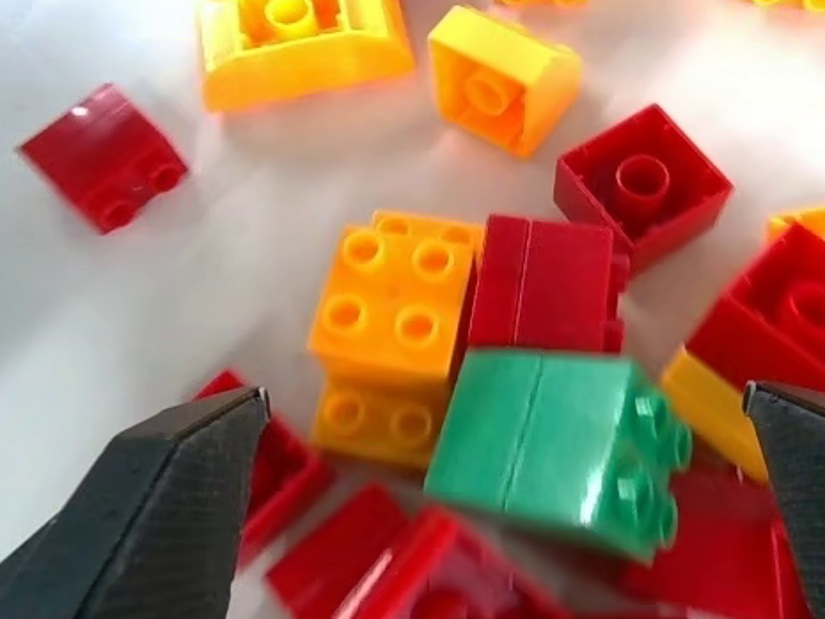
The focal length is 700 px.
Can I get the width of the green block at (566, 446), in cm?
4.1 cm
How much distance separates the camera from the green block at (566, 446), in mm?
116 mm
